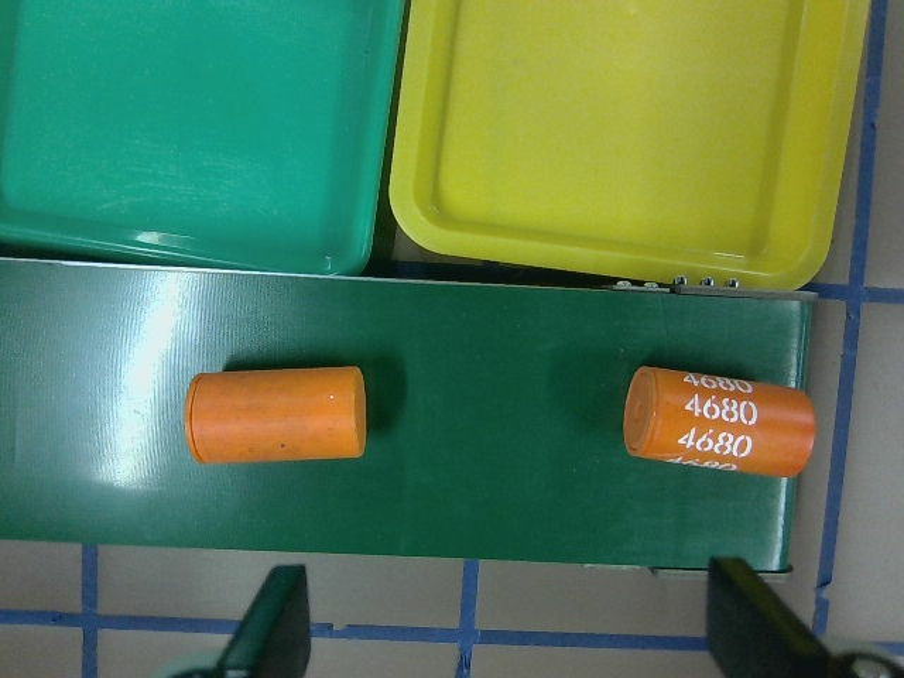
end effector to the shallow green plastic tray at x=208, y=133 axial: 26 cm
pre-approach TCP alignment for the shallow green plastic tray at x=208, y=133: 16 cm left, 16 cm up
